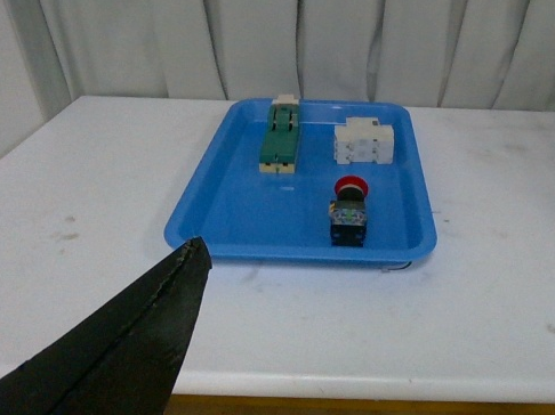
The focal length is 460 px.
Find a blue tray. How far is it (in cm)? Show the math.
Position in the image: (257, 216)
Edges: (192, 176), (425, 185)
Size in the image = √((425 - 192)² + (185 - 176)²) = 233 px
Actual size ≈ 26.3 cm
Depth = focal length · actual size / size in the image = 460 · 26.3 / 233 = 51.9 cm
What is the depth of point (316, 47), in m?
0.684
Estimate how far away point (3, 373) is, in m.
0.346
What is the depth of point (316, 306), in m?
0.405
